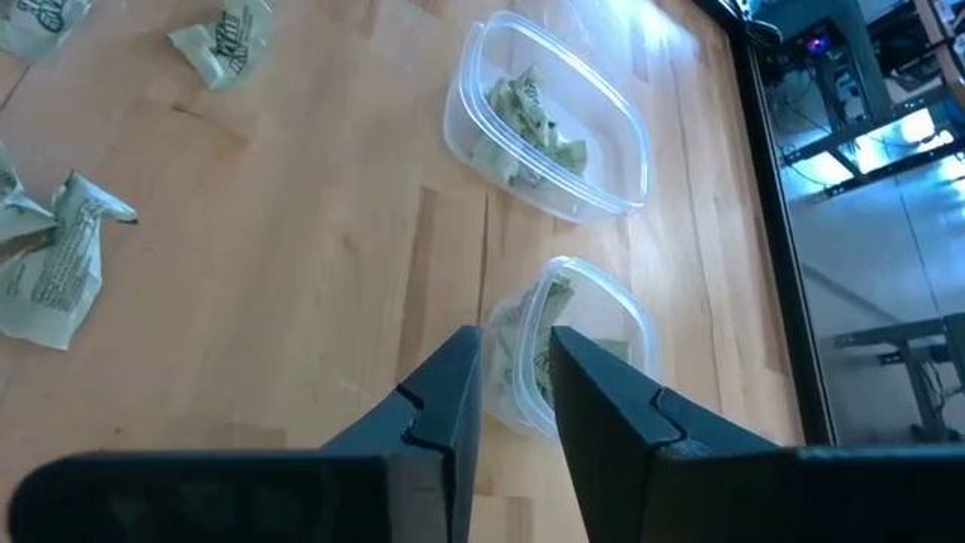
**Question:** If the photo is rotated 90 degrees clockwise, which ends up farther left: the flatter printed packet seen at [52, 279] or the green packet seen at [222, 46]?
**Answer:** the flatter printed packet

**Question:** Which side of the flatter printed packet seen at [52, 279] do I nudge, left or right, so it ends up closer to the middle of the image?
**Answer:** left

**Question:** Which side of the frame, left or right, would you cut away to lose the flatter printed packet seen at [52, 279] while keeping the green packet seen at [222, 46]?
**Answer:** left

